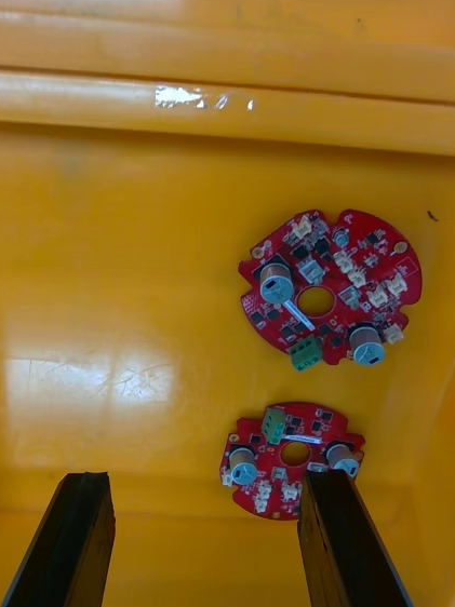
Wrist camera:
### Please tell me the depth of pixel <190, 354> as seen from the camera. Give it in metres. Tell me briefly.
Roughly 0.250 meters.

### I want to know how far pixel <378, 471> is from the camera. Give it in metres. Answer in a sentence.
It's about 0.304 meters away.

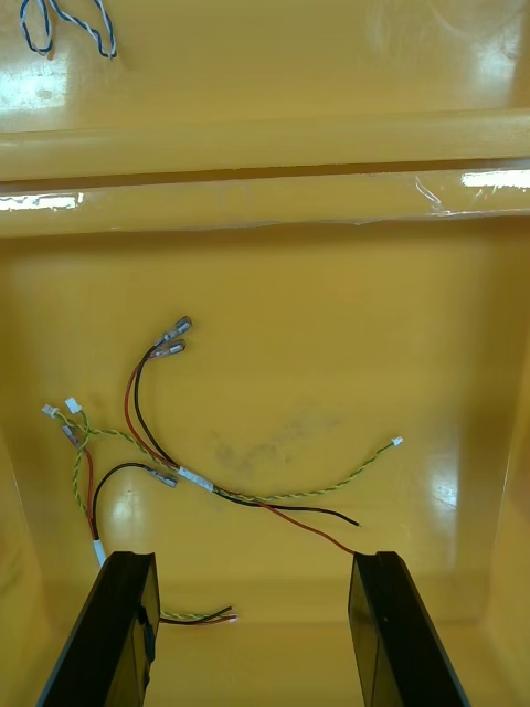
### Please tell me the depth of pixel <384, 455> as seen from the camera. Give it in metres. Tell me briefly.
Roughly 0.256 meters.

### I want to know how far pixel <239, 556> is from the camera. Give it in metres. Answer in a sentence.
It's about 0.280 meters away.

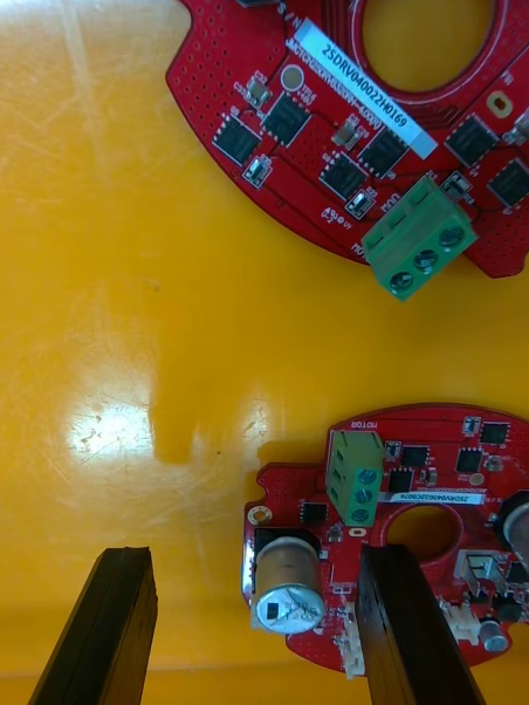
### Please tell me the depth of pixel <256, 70> as seen from the camera. Give it in metres. Tell me briefly.
Roughly 0.070 meters.

### I want to know how far pixel <294, 118> is from the camera. Give it in metres. Answer in a sentence.
It's about 0.073 meters away.

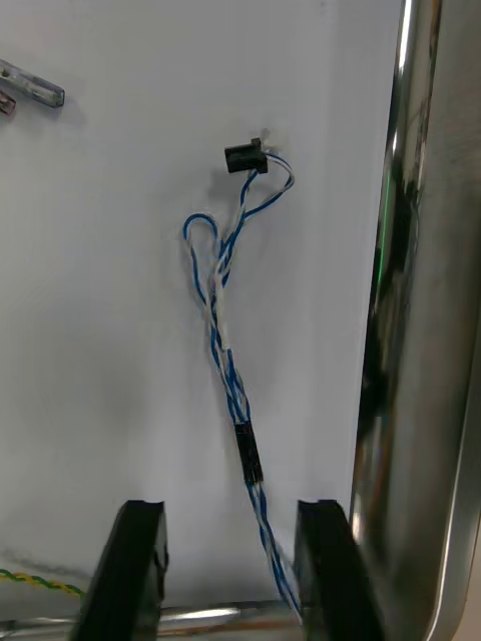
### Please tell me the depth of pixel <346, 352> as seen from the camera. Give it in metres. Tell me briefly.
Roughly 0.135 meters.

### I want to know how far pixel <90, 496> is from the camera. Give it in metres. Answer in a sentence.
It's about 0.128 meters away.

